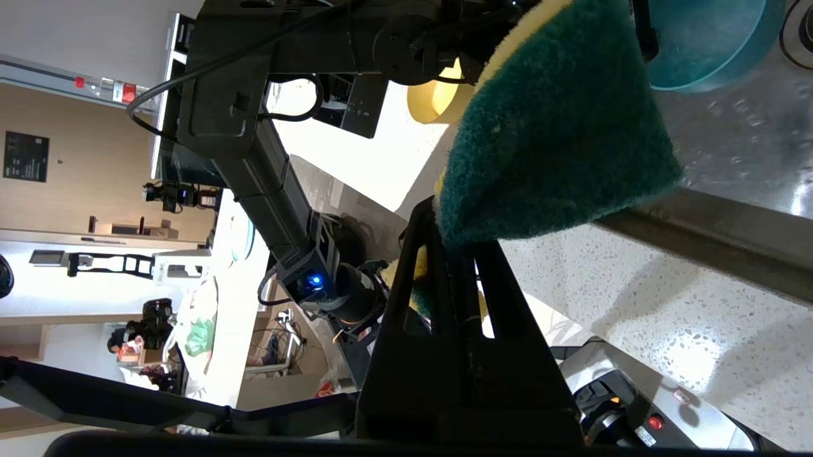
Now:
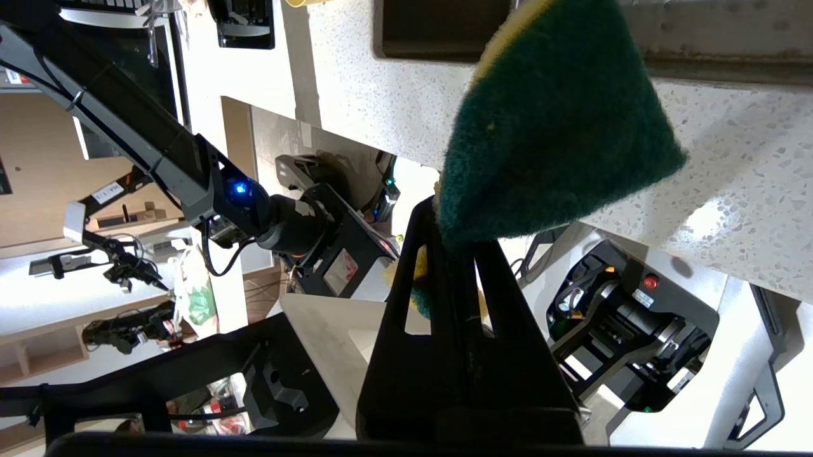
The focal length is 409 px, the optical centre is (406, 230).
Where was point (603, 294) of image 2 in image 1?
[605, 423]
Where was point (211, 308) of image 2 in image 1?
[209, 342]
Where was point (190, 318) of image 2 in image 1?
[185, 347]
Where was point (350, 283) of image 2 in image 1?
hidden
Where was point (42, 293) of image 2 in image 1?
[35, 285]
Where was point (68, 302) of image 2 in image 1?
[57, 299]
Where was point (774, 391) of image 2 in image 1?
out of view
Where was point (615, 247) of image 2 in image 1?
[624, 379]
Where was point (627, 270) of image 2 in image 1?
[633, 405]
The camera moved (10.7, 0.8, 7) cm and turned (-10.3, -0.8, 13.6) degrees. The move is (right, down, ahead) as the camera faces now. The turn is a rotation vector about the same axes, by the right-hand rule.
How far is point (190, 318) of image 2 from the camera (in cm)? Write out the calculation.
Same point in image 1: (185, 347)
Lens distortion: small
Corrected for the turn = (185, 347) rotated by (10.3, 0.8, -13.6) degrees = (225, 316)
Parallax in x = 225 − 190 = 35 px
Pixels from centre = 225 − 406 = -181 px
Depth = (focal length × move right − pixels from centre × move ahead) ÷ parallax = (409 × 10.7 − (-181) × 7) ÷ 35 = (4376.3 − (-1267)) ÷ 35 = 5643.3 ÷ 35 = 161.2 cm
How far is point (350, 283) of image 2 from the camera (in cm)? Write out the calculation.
Same point in image 1: hidden, so can't triangulate
Depth by eye ≈ 59.3 cm
